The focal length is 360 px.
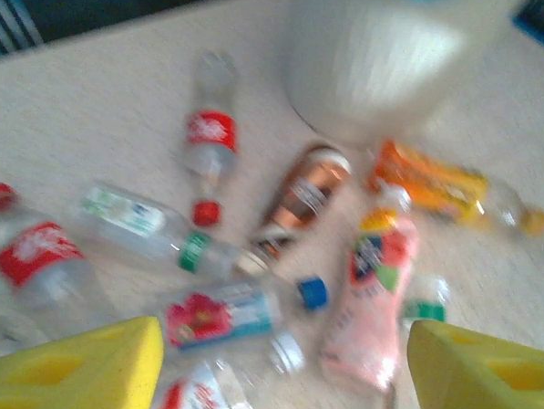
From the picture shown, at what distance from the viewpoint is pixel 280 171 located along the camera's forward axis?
442 mm

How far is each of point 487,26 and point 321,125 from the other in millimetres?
207

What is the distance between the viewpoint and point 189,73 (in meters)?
0.516

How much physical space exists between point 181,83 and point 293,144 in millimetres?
187

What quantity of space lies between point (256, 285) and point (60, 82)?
40.5cm

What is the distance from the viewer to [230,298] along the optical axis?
0.304 metres

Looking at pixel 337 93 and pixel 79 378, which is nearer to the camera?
pixel 79 378

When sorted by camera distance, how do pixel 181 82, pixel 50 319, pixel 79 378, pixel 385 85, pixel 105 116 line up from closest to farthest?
pixel 79 378 < pixel 50 319 < pixel 385 85 < pixel 105 116 < pixel 181 82

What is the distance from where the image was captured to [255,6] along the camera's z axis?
2.003 ft

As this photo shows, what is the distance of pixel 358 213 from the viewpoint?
1.375 ft

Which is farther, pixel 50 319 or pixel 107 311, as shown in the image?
pixel 107 311

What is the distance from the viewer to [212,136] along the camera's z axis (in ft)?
1.258

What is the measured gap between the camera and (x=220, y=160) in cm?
38.8

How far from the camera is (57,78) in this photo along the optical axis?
1.613ft

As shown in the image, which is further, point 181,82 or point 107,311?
point 181,82

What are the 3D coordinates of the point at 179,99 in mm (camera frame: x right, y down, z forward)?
(-126, -143, 489)

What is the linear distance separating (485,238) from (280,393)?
0.967 feet

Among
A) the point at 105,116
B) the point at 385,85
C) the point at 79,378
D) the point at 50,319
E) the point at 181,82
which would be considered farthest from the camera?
the point at 181,82

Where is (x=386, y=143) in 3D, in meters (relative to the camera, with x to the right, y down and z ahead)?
(0.130, -0.068, 0.397)

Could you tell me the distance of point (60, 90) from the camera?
48.2 cm

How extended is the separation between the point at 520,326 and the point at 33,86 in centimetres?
66.2

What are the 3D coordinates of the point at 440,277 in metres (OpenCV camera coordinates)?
(0.186, 0.081, 0.386)

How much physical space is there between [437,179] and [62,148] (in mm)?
442
